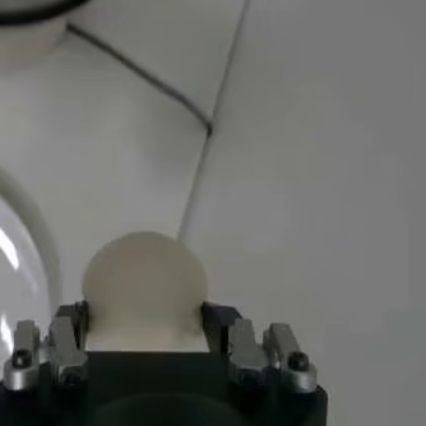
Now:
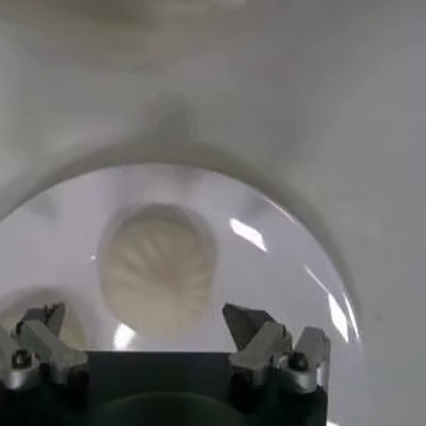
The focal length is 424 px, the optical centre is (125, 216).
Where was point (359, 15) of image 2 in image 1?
[100, 92]
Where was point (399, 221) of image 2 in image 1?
[101, 238]
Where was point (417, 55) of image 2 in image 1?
[135, 130]
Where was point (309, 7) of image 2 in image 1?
[67, 75]
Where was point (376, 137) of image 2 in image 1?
[96, 176]
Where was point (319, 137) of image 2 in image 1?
[54, 166]
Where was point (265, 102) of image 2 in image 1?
[19, 131]
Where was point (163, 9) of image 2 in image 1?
out of view
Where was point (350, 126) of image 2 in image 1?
[78, 164]
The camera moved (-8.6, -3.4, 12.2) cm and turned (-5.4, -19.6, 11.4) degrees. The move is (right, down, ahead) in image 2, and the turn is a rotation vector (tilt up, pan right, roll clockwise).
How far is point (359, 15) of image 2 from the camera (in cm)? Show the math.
Same point in image 1: (100, 92)
Lens distortion: small
Corrected for the turn = (100, 92) rotated by (5.4, 19.6, -11.4) degrees = (219, 36)
Parallax in x = 219 − 359 = -140 px
Pixels from centre = 219 − 125 = 94 px
Depth = (focal length × move right − pixels from centre × move ahead) ÷ parallax = (424 × (-8.6) − 94 × 12.2) ÷ (-140) = (-3646.4 − 1146.8) ÷ (-140) = -4793.2 ÷ (-140) = 34.2 cm
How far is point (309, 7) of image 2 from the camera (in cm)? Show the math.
Same point in image 1: (67, 75)
Lens distortion: small
Corrected for the turn = (67, 75) rotated by (5.4, 19.6, -11.4) degrees = (181, 29)
Parallax in x = 181 − 309 = -128 px
Pixels from centre = 181 − 125 = 56 px
Depth = (focal length × move right − pixels from centre × move ahead) ÷ parallax = (424 × (-8.6) − 56 × 12.2) ÷ (-128) = (-3646.4 − 683.2) ÷ (-128) = -4329.6 ÷ (-128) = 33.8 cm
